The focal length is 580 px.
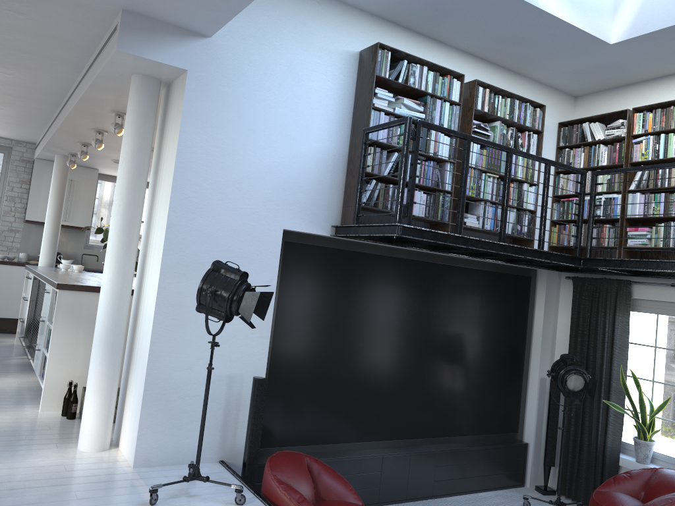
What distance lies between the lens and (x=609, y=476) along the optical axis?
5857 millimetres

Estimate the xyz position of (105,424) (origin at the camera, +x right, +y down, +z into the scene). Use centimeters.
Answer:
(-181, 152, 456)

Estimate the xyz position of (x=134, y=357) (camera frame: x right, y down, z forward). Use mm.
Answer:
(-1622, 1020, 4660)

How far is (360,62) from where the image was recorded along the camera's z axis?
5307 mm

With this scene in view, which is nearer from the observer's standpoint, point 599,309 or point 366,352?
point 366,352

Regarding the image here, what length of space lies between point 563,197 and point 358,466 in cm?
379

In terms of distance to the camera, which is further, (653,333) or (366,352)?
(653,333)

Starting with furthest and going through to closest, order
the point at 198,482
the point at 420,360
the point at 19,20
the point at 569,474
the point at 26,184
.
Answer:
1. the point at 26,184
2. the point at 569,474
3. the point at 420,360
4. the point at 19,20
5. the point at 198,482

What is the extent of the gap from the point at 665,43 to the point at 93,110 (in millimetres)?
5644

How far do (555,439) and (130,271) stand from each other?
4.80 meters

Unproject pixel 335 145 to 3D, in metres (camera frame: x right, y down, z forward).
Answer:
(-0.01, -0.75, 5.20)

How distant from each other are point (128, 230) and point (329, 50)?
2320 millimetres

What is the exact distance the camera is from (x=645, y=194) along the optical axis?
19.1ft

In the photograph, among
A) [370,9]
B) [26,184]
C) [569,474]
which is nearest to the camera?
[370,9]

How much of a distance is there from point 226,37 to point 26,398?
13.4 ft

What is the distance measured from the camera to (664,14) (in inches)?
200

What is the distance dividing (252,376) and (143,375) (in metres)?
0.86

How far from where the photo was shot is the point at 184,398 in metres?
4.46

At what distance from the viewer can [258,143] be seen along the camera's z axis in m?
4.81

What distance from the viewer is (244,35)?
15.6ft

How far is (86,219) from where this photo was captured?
1046cm

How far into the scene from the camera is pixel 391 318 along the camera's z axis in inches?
223

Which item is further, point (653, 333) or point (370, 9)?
point (653, 333)
